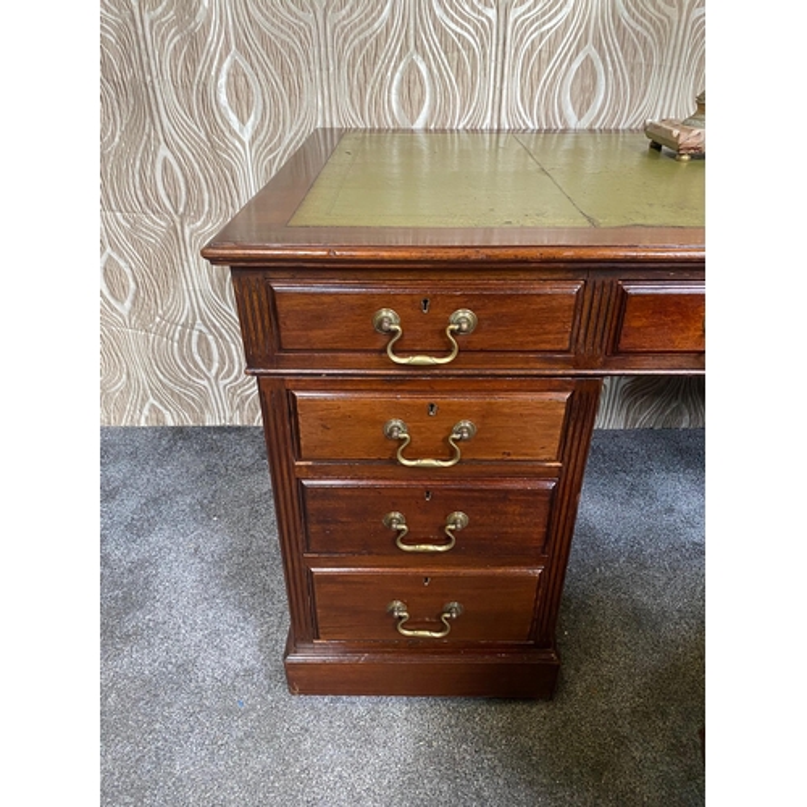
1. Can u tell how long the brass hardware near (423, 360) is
11.8 cm
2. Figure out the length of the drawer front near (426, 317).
37.1 cm
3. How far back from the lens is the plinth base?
139.4 cm
